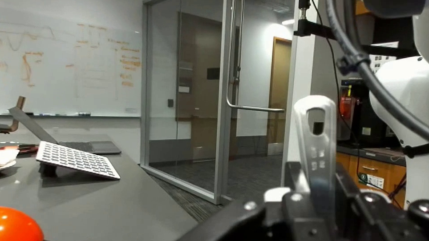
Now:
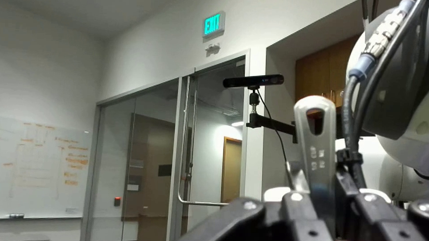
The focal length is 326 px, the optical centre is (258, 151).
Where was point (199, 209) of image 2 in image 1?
[247, 113]
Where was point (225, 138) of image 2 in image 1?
[275, 39]
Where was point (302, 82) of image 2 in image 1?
out of view
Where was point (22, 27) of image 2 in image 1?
out of view
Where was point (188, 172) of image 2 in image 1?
[235, 76]
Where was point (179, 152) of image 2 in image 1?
[227, 55]
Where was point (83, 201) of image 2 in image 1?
[140, 102]
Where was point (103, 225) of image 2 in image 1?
[159, 124]
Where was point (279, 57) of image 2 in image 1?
out of view
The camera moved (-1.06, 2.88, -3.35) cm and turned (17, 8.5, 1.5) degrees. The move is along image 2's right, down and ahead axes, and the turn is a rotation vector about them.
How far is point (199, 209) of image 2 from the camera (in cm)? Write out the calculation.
In image 1: (247, 113)
Lens distortion: small
Without the rotation = (247, 113) rotated by (-17, -8.5, -1.5) degrees = (198, 212)
Disparity in y = 212 - 209 = 3 px, too small to triangulate
Depth by eye ≈ 369.8 cm
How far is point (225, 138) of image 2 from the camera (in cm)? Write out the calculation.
In image 1: (275, 39)
Lens distortion: small
Without the rotation = (275, 39) rotated by (-17, -8.5, -1.5) degrees = (225, 140)
Disparity in y = 140 - 138 = 2 px, too small to triangulate
Depth by eye ≈ 391.2 cm
